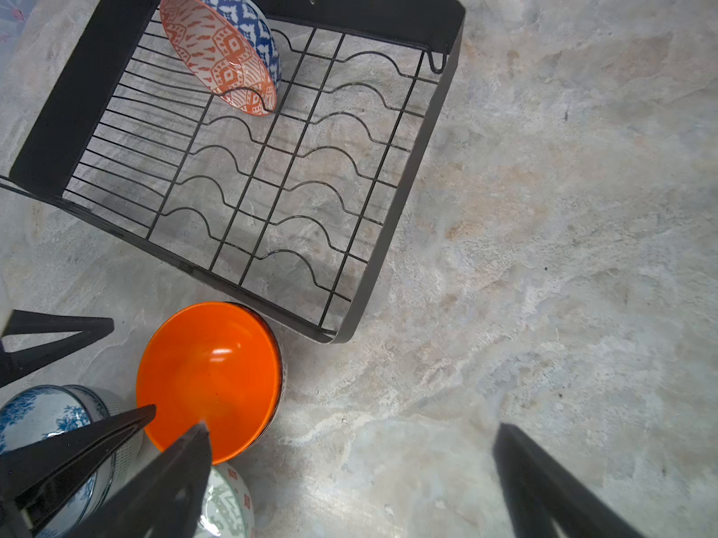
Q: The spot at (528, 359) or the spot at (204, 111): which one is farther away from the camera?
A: The spot at (204, 111)
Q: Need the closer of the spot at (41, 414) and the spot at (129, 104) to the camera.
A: The spot at (41, 414)
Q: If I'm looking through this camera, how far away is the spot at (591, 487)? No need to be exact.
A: 23 cm
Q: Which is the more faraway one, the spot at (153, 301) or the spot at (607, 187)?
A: The spot at (153, 301)
